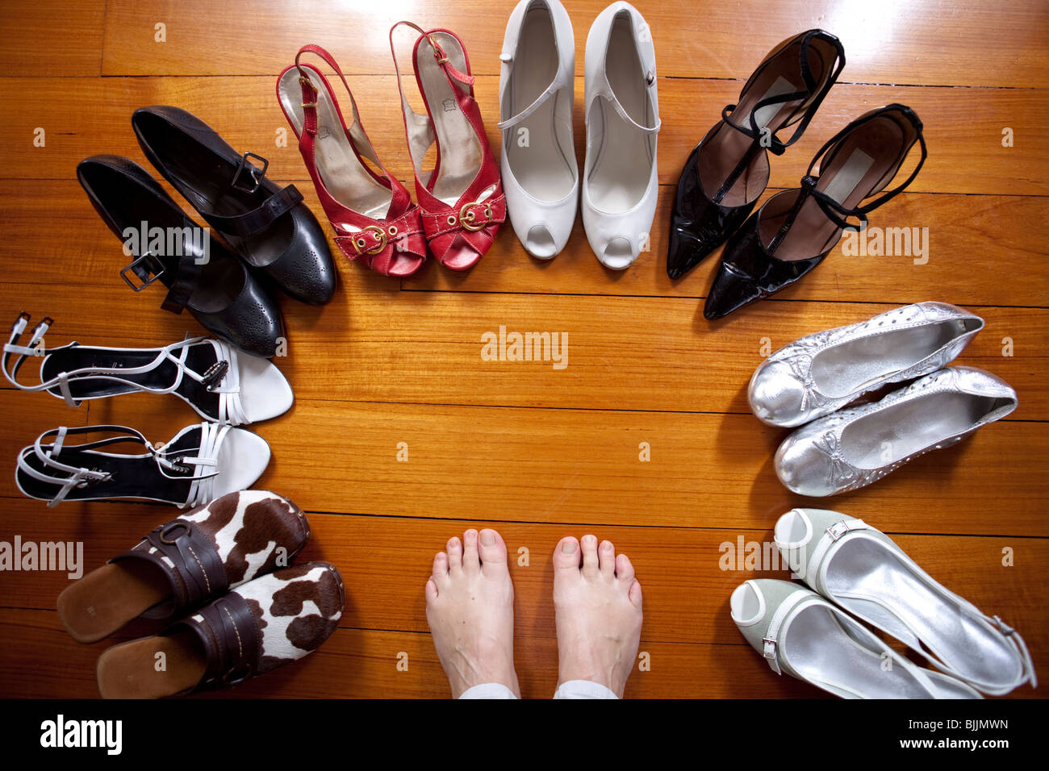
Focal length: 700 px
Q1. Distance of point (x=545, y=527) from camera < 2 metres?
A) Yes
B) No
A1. A

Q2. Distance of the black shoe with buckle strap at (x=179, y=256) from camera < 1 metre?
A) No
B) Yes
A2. B

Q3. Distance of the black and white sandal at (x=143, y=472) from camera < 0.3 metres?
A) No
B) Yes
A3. A

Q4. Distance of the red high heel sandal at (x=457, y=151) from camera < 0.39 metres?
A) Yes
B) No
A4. B

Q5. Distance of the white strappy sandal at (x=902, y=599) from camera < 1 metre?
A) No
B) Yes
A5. B

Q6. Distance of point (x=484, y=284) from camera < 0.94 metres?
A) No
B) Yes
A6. B

